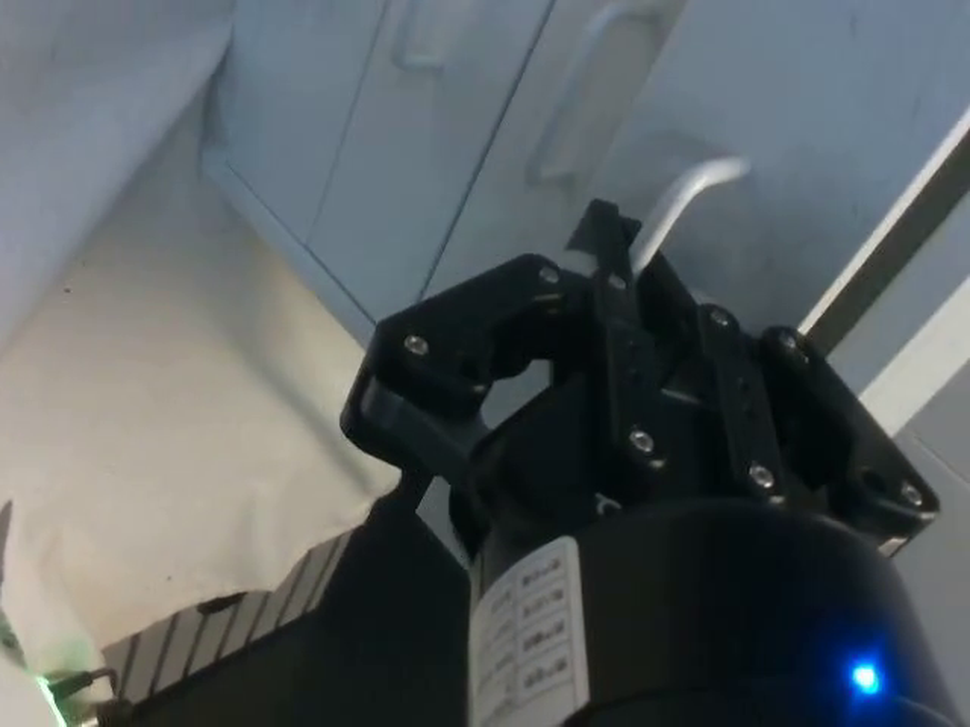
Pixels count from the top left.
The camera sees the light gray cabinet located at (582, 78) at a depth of 0.319 m.
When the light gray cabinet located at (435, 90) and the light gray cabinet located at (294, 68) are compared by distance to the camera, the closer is the light gray cabinet located at (435, 90).
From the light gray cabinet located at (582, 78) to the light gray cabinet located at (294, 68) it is 0.173 m.
